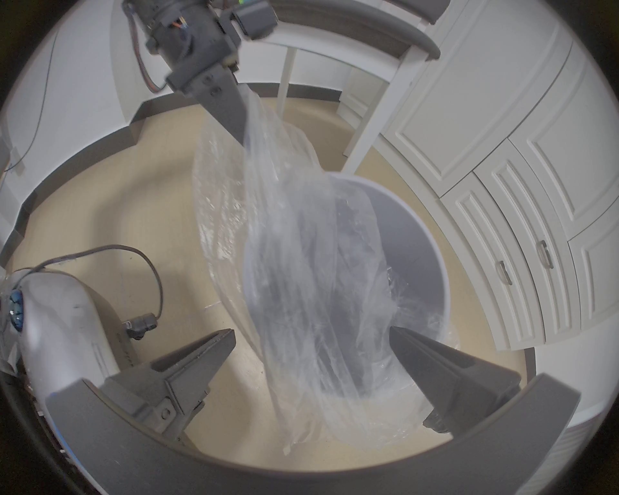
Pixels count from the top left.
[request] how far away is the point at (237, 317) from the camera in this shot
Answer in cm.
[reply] 29.6
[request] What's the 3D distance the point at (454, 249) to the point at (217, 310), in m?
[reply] 0.873
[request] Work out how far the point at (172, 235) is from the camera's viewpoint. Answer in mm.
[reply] 323
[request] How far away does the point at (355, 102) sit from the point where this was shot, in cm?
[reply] 70.6
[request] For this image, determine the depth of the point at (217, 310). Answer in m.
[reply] 0.294
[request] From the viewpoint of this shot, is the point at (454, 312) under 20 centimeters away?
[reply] nope
